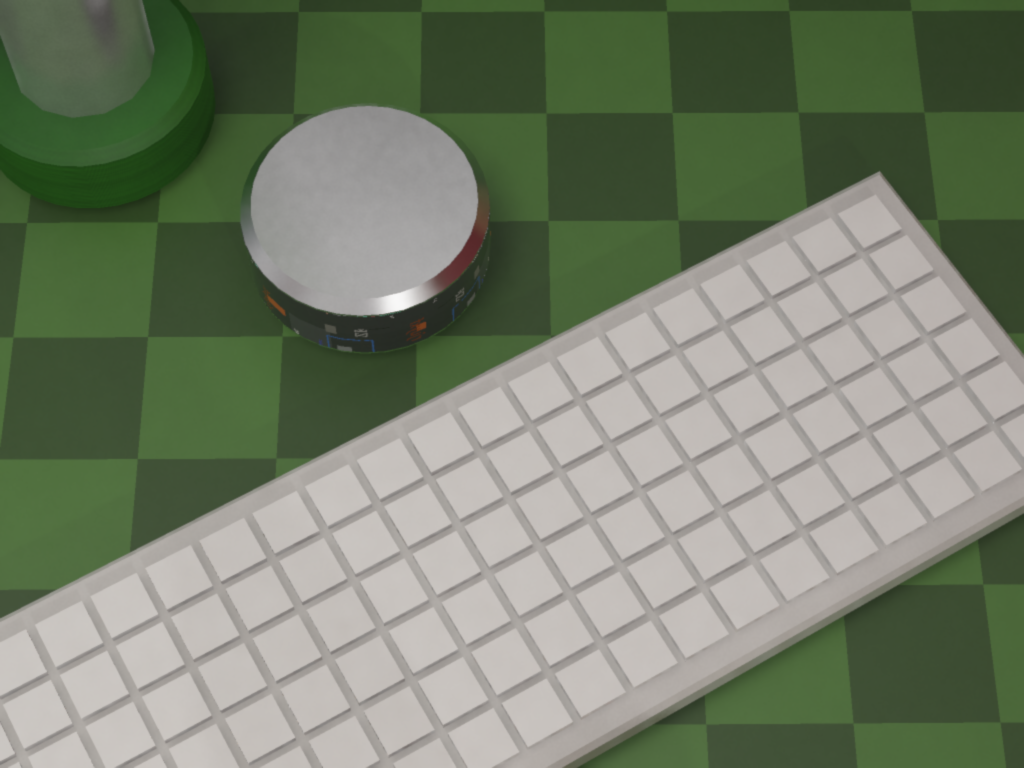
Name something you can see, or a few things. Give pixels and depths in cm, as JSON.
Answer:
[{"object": "keyboard", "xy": [559, 528], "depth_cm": 63.6}]

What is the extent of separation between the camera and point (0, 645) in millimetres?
616

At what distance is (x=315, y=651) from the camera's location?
24.26 inches

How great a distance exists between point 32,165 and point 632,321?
0.704 feet

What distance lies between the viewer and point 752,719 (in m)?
0.62

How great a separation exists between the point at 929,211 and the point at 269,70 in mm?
248

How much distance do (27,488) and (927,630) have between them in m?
0.30

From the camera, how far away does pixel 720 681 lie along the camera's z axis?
2.044 feet

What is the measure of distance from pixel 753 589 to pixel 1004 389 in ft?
0.37

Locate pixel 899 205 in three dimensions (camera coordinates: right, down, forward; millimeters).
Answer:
(136, -63, 696)

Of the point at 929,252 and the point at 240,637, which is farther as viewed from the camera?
the point at 929,252

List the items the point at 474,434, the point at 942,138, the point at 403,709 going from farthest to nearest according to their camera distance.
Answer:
the point at 942,138 > the point at 474,434 > the point at 403,709

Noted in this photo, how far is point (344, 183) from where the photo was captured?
673mm

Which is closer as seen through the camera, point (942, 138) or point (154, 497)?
point (154, 497)

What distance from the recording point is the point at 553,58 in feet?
2.43

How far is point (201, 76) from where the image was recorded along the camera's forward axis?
697 millimetres

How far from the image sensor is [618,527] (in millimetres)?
636

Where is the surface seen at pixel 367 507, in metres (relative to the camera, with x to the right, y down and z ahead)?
(-0.047, 0.040, 0.640)
